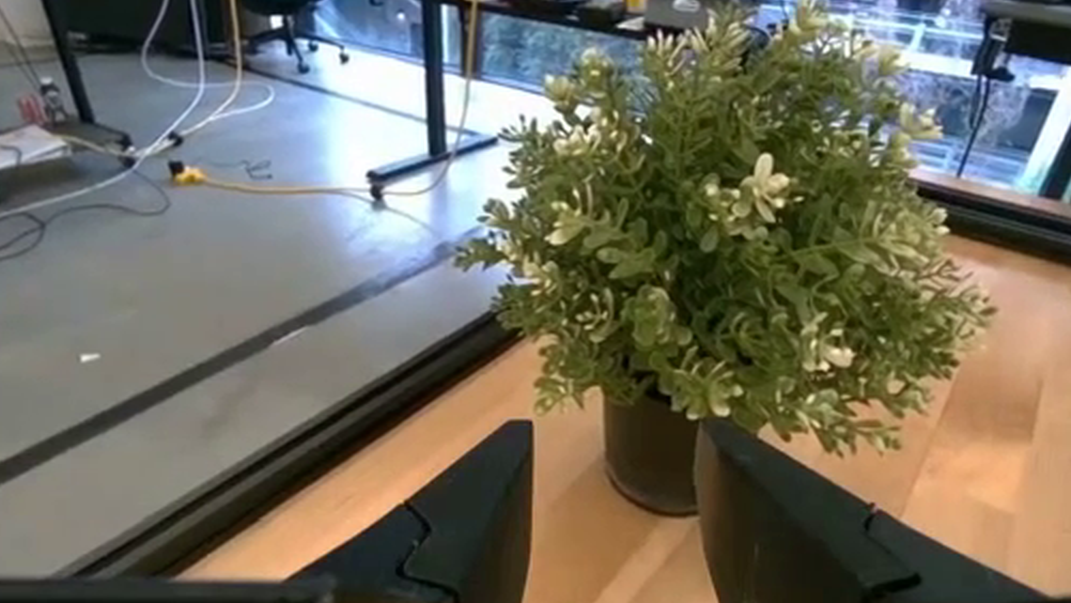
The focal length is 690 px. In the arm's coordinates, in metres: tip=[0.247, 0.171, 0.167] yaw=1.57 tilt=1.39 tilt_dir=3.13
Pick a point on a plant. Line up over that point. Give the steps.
Plant: at (717, 240)
Spot straight below the gripper: below the image
Error right in the image ≈ 0.044 m
Error up in the image ≈ 0.125 m
Image right, in the arm's axes = (cos(yaw), sin(yaw)) = (cos(1.57), sin(1.57)) = (0.001, 1.000)
Image up, in the arm's axes = (-sin(yaw), cos(yaw)) = (-1.000, 0.001)
Move = error right × image right + error up × image up = 0.044 × (0.001, 1.000) + 0.125 × (-1.000, 0.001) = (-0.125, 0.044) m
Goal = tip + move = (0.247, 0.171) + (-0.125, 0.044) = (0.122, 0.215) m
Distance to move = √((-0.125)² + 0.044²) = 0.133 m
Lined up to begin with (within 0.02 m)? 0.133 ≥ 0.02, so no
